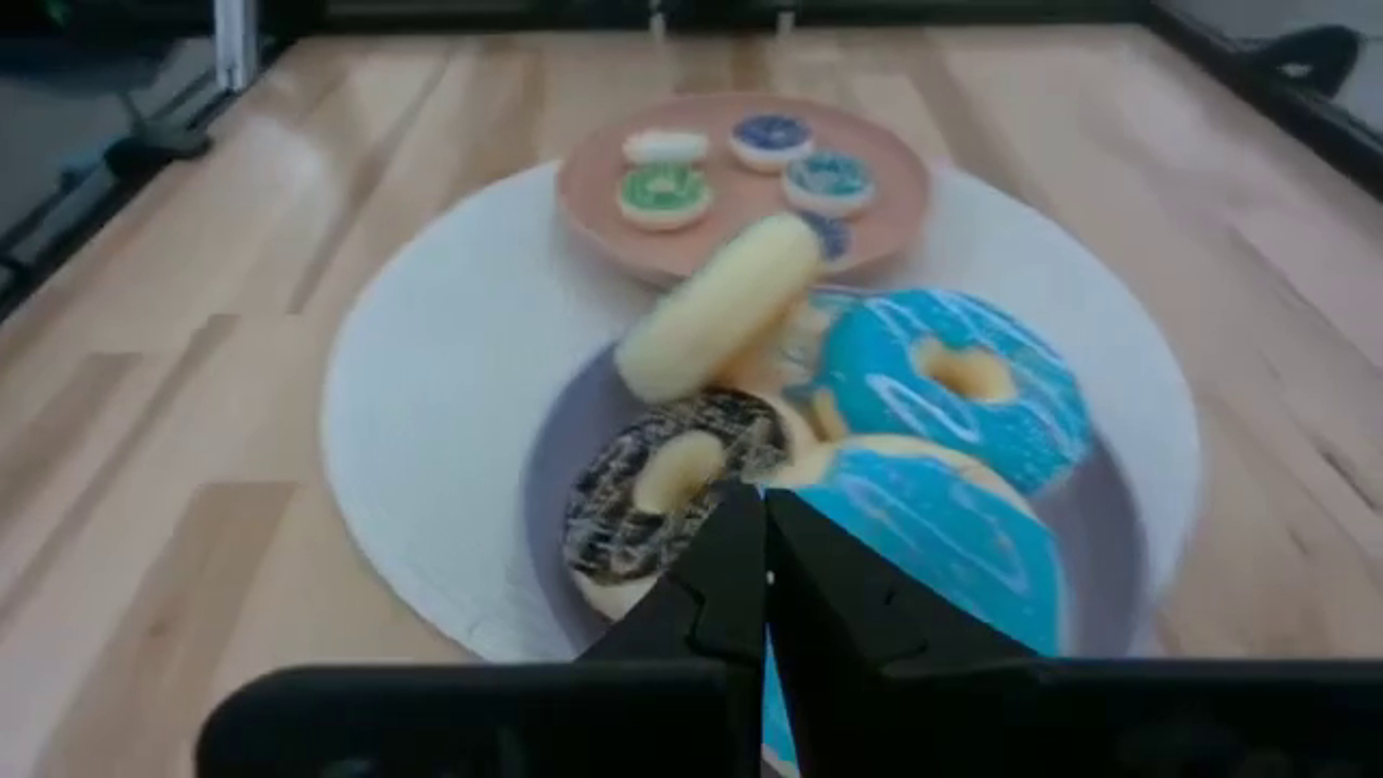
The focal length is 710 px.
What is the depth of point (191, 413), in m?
0.28
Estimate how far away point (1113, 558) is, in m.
0.21
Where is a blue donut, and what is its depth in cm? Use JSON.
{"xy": [1021, 431], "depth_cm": 18.8}
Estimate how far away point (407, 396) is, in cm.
28.7
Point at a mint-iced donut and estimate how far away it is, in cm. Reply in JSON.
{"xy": [664, 193], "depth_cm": 36.5}
